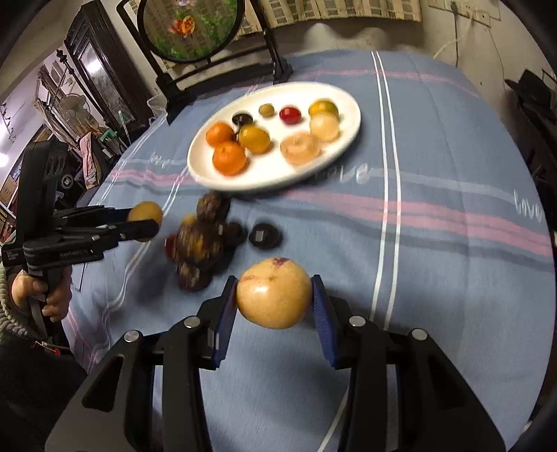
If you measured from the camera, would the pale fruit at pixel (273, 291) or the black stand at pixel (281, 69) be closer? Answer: pale fruit
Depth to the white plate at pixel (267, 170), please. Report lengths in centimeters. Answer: 26.1
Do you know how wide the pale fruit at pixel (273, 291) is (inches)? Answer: 1.5
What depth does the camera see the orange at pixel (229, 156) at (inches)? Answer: 9.8
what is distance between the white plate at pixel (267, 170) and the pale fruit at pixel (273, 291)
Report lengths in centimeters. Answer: 19.2
